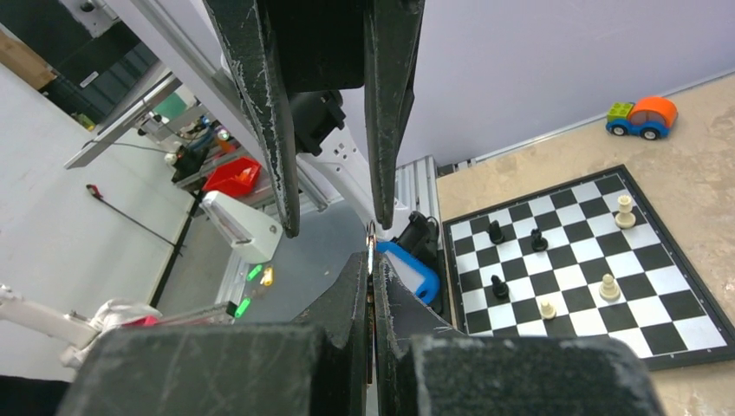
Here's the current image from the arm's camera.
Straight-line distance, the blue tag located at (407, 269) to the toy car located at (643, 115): 19 inches.
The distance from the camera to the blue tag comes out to 24 inches.
